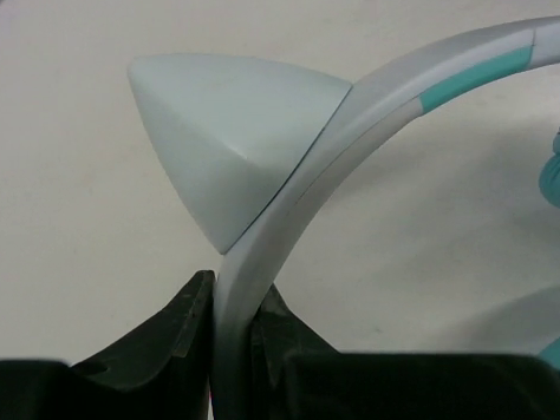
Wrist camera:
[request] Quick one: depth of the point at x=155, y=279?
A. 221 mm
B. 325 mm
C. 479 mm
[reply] B
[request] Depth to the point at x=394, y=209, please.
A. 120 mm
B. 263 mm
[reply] B
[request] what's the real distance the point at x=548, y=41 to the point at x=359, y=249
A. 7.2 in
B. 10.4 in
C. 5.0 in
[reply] A
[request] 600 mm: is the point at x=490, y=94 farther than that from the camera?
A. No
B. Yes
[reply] A
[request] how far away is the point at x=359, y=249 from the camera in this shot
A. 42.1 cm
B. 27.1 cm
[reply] B
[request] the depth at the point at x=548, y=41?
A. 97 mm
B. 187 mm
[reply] A
